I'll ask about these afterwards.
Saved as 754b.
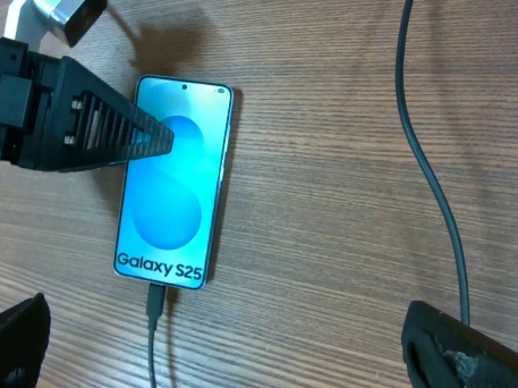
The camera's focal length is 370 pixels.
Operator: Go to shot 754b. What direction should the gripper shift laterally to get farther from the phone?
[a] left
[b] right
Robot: [b] right
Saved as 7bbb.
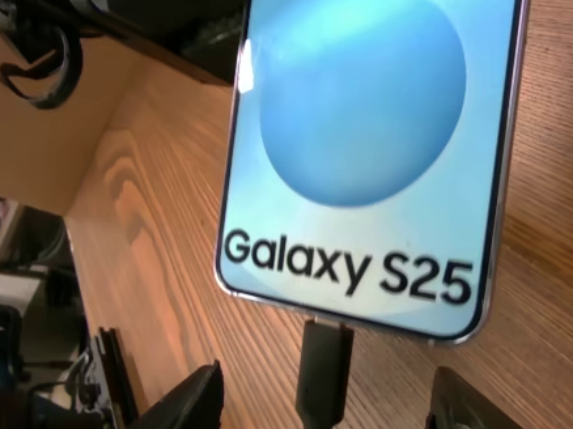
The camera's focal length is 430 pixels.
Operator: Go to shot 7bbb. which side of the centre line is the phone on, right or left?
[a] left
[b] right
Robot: [b] right
